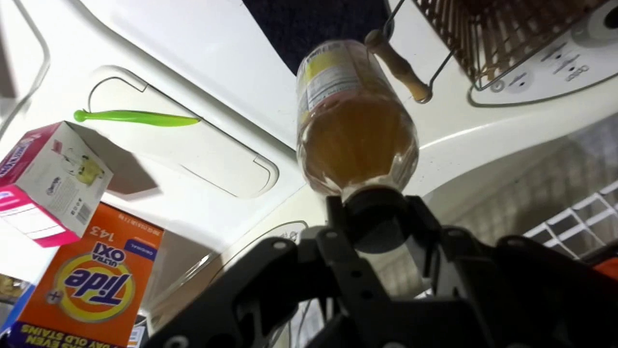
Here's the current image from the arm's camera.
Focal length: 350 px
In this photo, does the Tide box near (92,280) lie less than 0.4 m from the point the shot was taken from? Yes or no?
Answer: no
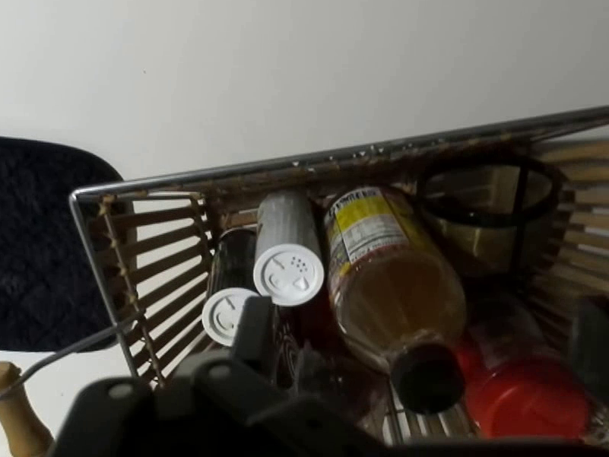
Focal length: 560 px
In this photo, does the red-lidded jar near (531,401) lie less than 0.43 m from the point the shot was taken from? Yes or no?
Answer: yes
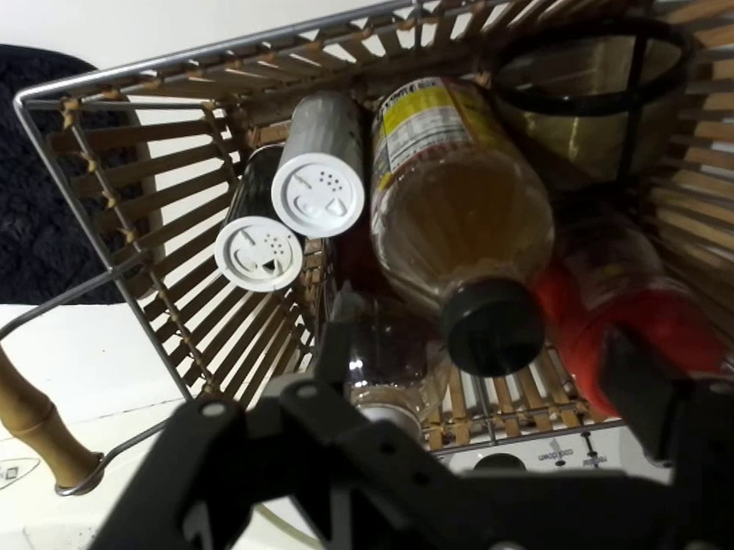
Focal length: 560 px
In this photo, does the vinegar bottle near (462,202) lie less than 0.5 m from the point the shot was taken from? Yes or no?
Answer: yes
